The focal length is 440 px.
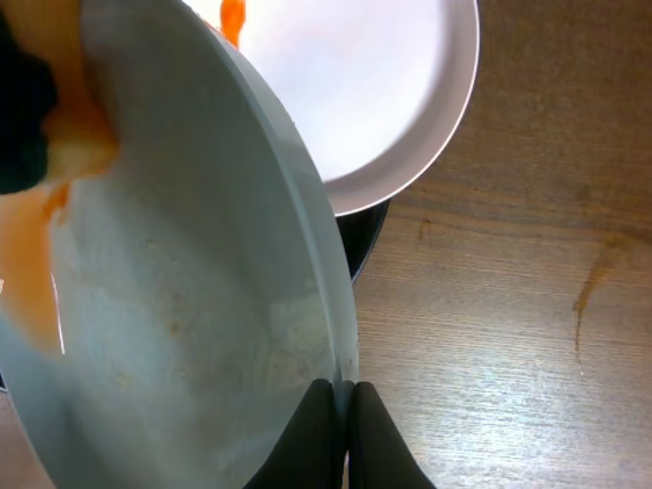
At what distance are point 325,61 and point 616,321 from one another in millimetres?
279

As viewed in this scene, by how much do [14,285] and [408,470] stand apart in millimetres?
165

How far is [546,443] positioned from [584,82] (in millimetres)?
270

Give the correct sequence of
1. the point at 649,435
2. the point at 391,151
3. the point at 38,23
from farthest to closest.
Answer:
the point at 649,435 → the point at 391,151 → the point at 38,23

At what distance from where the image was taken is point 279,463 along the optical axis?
0.200 ft

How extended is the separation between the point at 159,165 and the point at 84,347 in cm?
7.7

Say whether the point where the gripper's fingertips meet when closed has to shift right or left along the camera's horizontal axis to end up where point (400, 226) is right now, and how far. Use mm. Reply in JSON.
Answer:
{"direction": "right", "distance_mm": 48}

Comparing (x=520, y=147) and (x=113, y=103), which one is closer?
(x=113, y=103)

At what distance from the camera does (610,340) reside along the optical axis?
0.323 metres

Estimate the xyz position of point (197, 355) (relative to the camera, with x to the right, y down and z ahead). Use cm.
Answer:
(-4.3, 3.7, 14.8)

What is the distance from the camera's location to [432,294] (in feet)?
1.022

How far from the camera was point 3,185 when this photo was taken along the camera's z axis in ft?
0.468

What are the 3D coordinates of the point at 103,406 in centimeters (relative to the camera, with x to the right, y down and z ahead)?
(-8.3, 6.1, 16.7)

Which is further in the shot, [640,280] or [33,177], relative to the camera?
[640,280]

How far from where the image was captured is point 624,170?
0.982 ft

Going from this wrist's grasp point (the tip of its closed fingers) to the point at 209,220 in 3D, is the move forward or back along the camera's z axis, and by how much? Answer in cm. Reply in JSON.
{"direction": "forward", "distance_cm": 4.4}

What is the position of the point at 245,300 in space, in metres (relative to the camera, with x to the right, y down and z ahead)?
(-0.025, 0.018, 0.138)

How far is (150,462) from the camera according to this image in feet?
0.537

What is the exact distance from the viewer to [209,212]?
0.138 metres

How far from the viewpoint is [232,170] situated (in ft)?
0.440

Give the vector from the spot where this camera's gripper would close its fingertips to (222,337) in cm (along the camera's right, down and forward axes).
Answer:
(-3.6, -0.5, 4.9)

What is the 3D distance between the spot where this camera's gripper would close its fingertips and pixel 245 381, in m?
0.055

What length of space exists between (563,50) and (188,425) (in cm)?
30.8

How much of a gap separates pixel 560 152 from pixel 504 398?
0.185m

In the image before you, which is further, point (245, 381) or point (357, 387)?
point (245, 381)

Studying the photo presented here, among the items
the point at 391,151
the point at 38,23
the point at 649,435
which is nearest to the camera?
the point at 38,23

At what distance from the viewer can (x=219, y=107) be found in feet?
0.433
